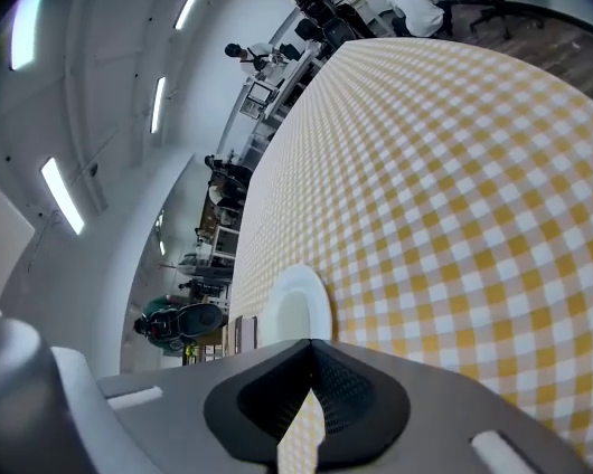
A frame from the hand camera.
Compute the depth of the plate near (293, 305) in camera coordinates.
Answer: Roughly 223 mm
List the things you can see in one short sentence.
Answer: I can see a white plate, a yellow and white checkered tablecloth, my dark gripper, ceiling lights, people and some office chairs.
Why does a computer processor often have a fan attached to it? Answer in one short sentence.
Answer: The fan carries away heat so the processor doesn't overheat.
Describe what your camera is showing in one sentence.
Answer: My tilted wrist camera shows my gripper above a table with a yellow and white checkered cloth and a white plate, with people and equipment in a bright room behind it.
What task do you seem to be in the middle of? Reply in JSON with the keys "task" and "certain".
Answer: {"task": "reaching toward or working near a white plate on a table with a checkered cloth", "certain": false}
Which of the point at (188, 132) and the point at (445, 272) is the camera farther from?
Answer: The point at (188, 132)
